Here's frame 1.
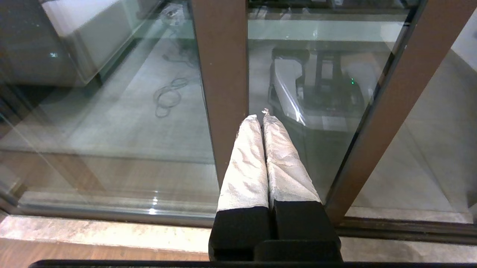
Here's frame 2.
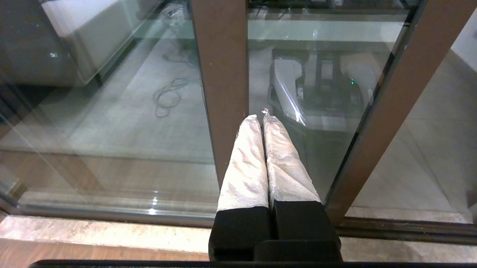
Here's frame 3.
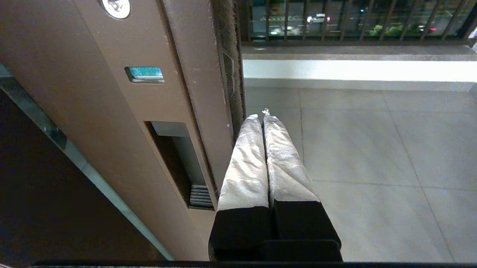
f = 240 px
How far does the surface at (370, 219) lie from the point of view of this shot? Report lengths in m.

1.222 m.

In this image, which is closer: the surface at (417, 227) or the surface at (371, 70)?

The surface at (417, 227).

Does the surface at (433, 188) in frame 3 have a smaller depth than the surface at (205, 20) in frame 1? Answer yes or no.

No.

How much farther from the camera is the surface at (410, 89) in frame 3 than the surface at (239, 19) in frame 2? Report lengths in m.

1.514 m.

